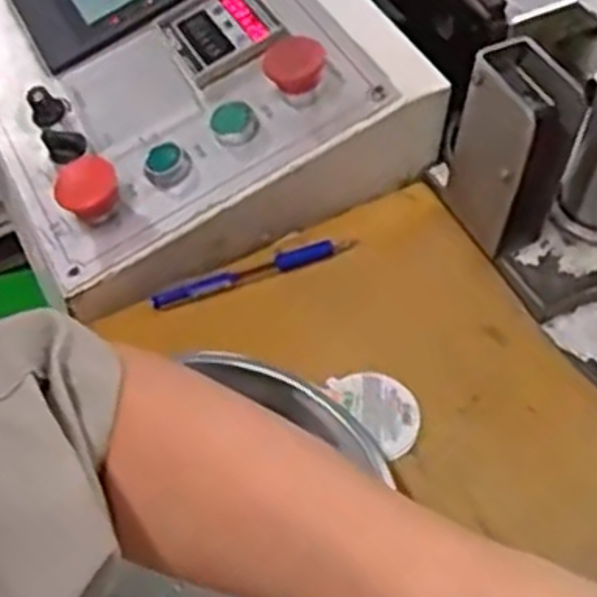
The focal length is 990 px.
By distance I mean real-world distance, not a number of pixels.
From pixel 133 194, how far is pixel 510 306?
0.806 feet

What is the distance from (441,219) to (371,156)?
0.069 m

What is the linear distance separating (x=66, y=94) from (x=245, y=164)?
0.157m

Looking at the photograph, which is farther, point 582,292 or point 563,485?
point 582,292

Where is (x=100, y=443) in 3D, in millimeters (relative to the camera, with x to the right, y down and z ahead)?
(-69, 50, 346)

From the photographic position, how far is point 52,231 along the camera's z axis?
62.5cm

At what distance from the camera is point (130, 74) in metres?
0.684

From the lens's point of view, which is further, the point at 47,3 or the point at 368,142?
the point at 47,3

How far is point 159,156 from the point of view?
2.042ft

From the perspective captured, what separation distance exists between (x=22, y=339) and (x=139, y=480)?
0.215 feet

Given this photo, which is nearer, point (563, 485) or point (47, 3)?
point (563, 485)

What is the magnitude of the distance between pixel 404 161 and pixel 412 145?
0.044ft

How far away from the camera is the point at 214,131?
0.628 m

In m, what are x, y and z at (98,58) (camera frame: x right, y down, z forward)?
(-0.143, -0.172, 0.695)

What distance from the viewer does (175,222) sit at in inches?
23.89

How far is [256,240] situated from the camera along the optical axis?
642mm

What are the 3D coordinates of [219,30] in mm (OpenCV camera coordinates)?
(-55, -187, 681)

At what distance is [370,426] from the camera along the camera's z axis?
0.579 meters

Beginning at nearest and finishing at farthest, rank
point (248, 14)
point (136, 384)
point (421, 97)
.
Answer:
point (136, 384) → point (421, 97) → point (248, 14)

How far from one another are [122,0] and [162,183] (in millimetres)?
173

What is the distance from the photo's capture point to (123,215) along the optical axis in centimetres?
61.3

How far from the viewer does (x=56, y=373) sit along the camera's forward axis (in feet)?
1.126

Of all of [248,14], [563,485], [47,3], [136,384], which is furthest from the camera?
[47,3]
